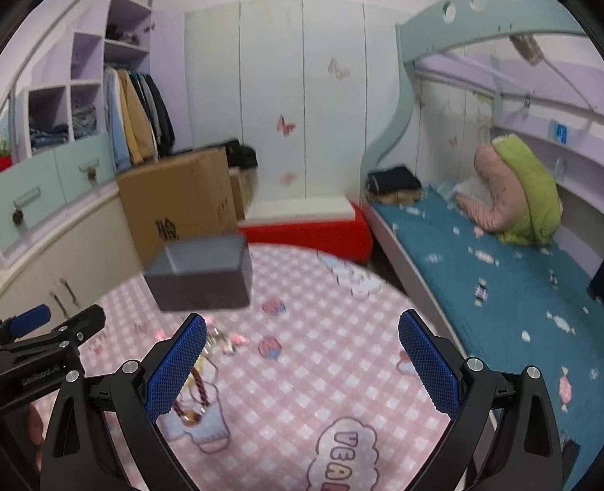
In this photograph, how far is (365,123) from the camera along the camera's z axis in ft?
4.60

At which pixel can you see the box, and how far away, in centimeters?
(202,273), 27.9 centimeters

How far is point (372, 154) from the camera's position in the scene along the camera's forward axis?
1.49m

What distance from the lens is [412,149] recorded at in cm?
147.3

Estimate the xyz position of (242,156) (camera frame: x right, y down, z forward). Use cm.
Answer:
(-33.4, -50.4, 126.3)

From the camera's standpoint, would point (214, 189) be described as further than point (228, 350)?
Yes

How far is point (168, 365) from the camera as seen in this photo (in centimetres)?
7.0

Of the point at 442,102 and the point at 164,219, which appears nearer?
the point at 164,219

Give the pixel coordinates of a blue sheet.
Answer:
[498, 286]

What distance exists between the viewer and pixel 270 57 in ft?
3.79

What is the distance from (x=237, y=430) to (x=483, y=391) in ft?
0.69

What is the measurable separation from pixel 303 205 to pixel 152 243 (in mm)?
918

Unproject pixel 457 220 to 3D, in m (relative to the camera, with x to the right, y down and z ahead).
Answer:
(0.894, -0.148, 1.171)

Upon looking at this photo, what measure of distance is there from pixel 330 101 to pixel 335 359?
1.51 meters

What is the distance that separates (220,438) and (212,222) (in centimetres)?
87.2

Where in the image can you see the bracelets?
(197,387)

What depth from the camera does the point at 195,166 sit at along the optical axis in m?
0.80

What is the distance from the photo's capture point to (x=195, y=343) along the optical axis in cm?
9.5

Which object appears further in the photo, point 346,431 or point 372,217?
point 372,217

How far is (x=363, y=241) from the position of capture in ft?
4.66
